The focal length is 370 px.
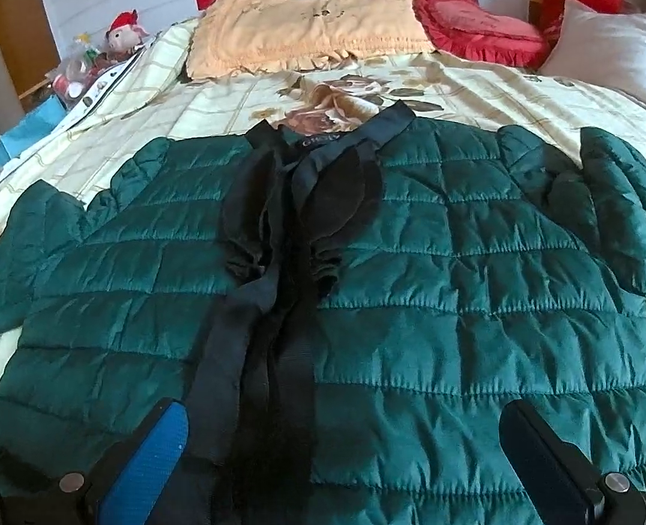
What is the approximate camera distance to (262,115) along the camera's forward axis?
500 mm

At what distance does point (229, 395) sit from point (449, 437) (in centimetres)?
10.3

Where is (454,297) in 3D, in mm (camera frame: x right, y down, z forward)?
(73, 18, 195)

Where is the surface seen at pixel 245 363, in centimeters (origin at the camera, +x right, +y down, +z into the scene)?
(-3.9, 5.0, 17.7)

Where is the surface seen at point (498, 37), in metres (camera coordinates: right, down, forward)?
(0.438, -0.592, 0.746)

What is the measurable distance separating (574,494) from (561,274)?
16.4 cm

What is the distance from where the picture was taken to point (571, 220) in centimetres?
21.0

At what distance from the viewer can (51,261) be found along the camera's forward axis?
0.260 m

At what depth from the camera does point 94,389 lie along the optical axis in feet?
0.569

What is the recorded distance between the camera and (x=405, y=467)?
129 millimetres

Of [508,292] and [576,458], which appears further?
[508,292]

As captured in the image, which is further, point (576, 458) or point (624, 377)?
point (624, 377)

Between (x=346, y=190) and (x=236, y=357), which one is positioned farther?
(x=346, y=190)

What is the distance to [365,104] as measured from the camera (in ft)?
1.417

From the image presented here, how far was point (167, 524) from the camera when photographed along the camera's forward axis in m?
0.114

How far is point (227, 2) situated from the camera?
3.011ft

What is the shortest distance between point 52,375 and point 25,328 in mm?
77

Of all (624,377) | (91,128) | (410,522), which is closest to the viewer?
(410,522)

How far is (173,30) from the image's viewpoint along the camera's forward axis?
0.911m

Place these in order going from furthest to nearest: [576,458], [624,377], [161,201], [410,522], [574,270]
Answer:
[161,201]
[574,270]
[624,377]
[410,522]
[576,458]

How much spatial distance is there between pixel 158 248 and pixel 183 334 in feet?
0.298

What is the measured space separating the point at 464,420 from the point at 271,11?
1.112 meters

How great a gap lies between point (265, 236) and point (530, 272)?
0.168 m
